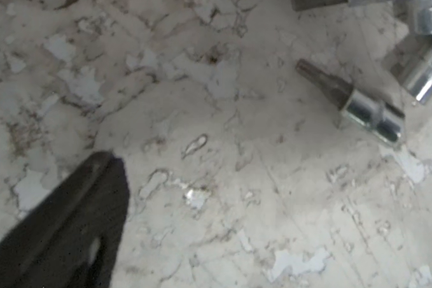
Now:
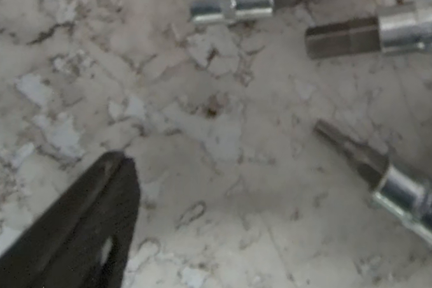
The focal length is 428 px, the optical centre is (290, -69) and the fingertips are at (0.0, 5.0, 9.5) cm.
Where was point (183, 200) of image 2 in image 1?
[188, 134]
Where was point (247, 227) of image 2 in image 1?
[242, 152]
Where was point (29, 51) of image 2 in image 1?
[56, 15]
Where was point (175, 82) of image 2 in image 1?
[183, 36]
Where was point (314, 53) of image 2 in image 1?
[297, 5]
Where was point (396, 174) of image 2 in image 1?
[359, 95]
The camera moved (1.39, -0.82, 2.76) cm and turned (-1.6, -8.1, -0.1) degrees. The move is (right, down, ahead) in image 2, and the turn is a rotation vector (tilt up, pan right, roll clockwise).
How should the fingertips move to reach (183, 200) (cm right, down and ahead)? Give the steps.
Same point in image 1: (188, 134)
Lens distortion: small
With the camera's turn undone = (188, 134) rotated by (1.6, 8.1, 0.1) degrees = (251, 115)
Disparity in y = 115 - 200 = -85 px
Pixels from centre = 115 - (-69) = 184 px
Depth = (focal length * move down - pixels from centre * move ahead) / disparity = (428 * (-0.82) - 184 * 2.76) / (-85) = (-350.96 - 507.84) / (-85) = -858.8 / (-85) = 10.1 cm
Right of the camera ~ -2.5 cm
Down from the camera ~ 5.9 cm
Offset = (right, down, depth) - fingertips = (-2.5, 5.9, 10.1) - (0.0, 5.0, 9.5) = (-2.5, 0.9, 0.6) cm
Between the fingers? maybe
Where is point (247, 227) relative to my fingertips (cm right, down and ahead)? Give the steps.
Same point in image 1: (242, 152)
Lens distortion: small
With the camera's turn undone = (242, 152) rotated by (1.6, 8.1, 0.1) degrees = (303, 136)
Disparity in y = 136 - 227 = -91 px
Pixels from centre = 136 - (-69) = 205 px
Depth = (focal length * move down - pixels from centre * move ahead) / disparity = (428 * (-0.82) - 205 * 2.76) / (-91) = (-350.96 - 565.8) / (-91) = -916.76 / (-91) = 10.1 cm
Right of the camera ~ -1.0 cm
Down from the camera ~ 6.5 cm
Offset = (right, down, depth) - fingertips = (-1.0, 6.5, 10.1) - (0.0, 5.0, 9.5) = (-1.0, 1.5, 0.6) cm
Between the fingers? maybe
